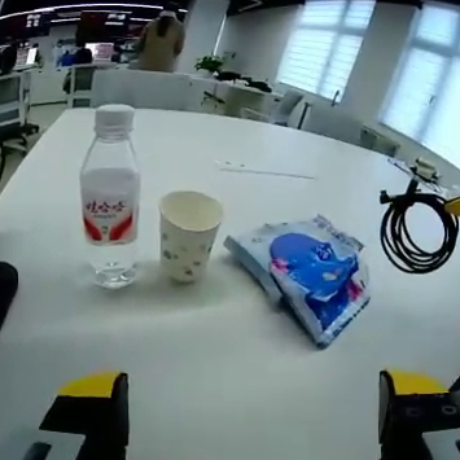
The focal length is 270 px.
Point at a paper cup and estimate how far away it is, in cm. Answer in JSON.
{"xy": [189, 213], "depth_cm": 27.0}
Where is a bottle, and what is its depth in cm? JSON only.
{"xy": [109, 176], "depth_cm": 18.2}
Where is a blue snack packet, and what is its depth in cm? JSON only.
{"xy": [307, 264], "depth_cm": 34.4}
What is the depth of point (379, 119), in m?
2.652
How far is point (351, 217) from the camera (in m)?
0.562
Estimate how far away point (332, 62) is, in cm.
305.1
